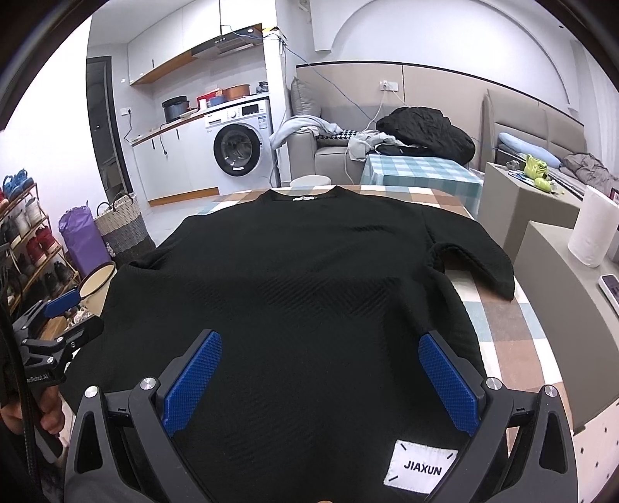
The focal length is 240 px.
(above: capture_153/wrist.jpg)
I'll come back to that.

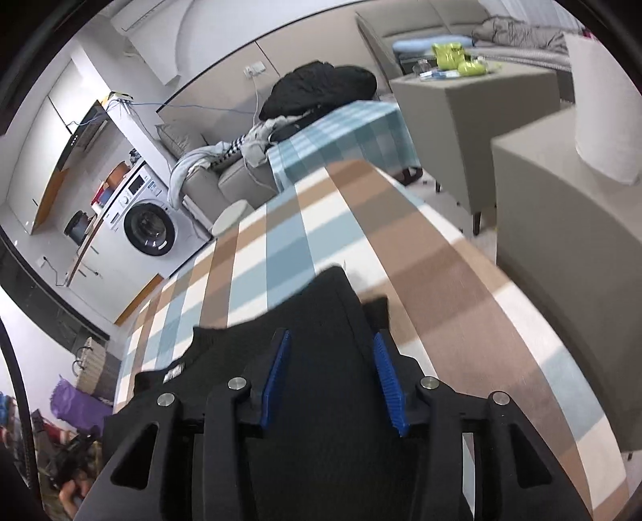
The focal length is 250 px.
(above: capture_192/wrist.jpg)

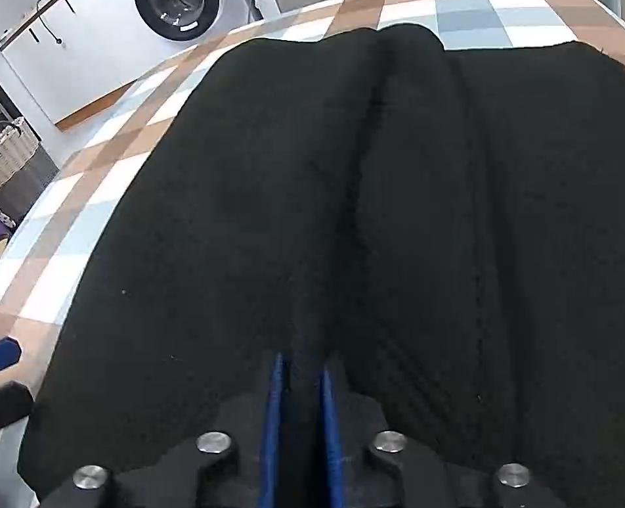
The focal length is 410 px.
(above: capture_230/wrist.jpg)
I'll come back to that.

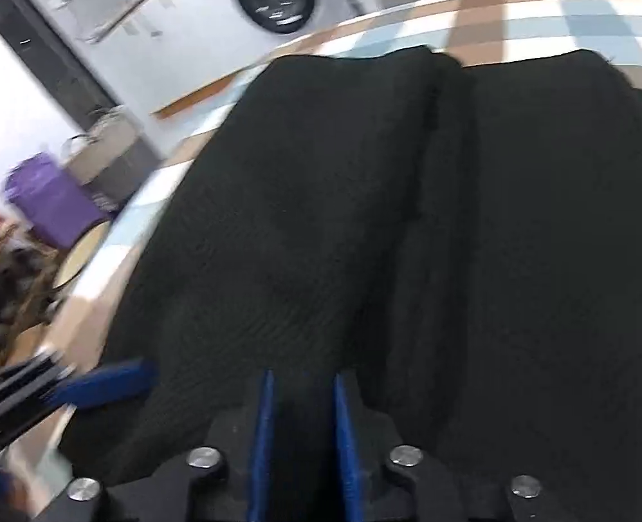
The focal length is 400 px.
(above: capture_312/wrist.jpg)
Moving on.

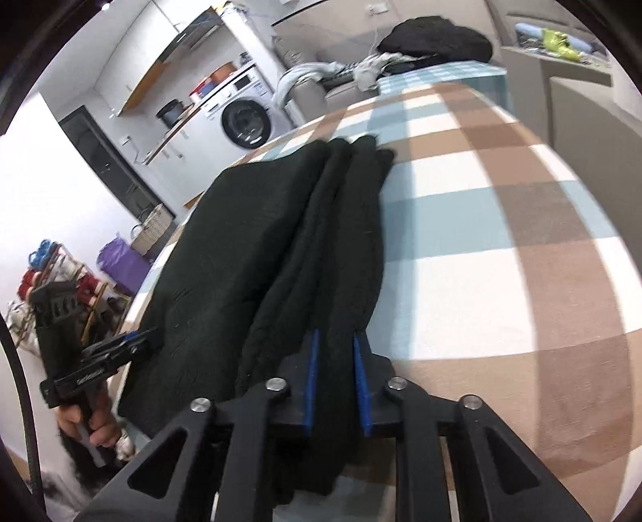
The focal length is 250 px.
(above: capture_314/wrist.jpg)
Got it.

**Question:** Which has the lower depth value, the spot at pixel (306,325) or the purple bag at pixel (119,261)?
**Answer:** That's the spot at pixel (306,325).

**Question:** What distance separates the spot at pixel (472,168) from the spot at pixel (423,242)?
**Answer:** Somewhere around 4.2 inches.

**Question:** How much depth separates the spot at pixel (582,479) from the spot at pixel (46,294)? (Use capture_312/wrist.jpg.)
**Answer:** 53.8 inches behind.

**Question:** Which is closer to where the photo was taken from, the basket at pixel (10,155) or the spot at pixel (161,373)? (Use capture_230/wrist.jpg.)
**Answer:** I'd say the spot at pixel (161,373).

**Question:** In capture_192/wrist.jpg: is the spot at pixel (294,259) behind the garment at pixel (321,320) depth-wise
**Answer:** Yes.

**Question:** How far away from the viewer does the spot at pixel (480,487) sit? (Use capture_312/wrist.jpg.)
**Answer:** Estimated at 2.7 inches.

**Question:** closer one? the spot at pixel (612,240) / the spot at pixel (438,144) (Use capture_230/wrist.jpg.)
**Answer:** Going with the spot at pixel (612,240).

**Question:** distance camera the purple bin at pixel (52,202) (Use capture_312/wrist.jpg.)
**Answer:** 56.2 inches.

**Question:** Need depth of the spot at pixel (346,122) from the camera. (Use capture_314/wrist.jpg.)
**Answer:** Somewhere near 17.7 inches.

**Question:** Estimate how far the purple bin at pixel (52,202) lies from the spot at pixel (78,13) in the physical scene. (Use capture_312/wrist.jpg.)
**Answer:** It comes to 86.5 inches.

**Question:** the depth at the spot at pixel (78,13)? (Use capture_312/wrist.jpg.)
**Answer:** The spot at pixel (78,13) sits about 92.6 inches away.

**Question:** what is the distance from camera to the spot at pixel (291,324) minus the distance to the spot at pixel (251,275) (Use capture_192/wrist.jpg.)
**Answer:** -4.6 inches, approximately.

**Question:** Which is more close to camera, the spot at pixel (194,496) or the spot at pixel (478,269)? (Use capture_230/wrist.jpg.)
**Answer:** The closer one is the spot at pixel (194,496).

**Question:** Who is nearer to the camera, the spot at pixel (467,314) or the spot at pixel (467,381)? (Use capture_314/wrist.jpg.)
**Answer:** The closer one is the spot at pixel (467,381).

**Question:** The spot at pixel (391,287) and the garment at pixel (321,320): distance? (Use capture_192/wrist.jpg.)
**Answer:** About 2.8 inches.

